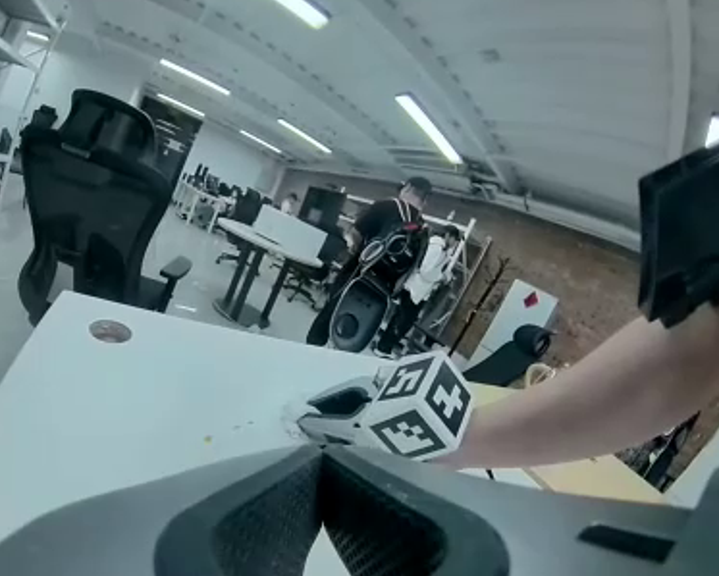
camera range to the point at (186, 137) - 4.7 m
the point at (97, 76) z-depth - 3.3 m
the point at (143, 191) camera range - 0.6 m
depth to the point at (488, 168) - 3.8 m
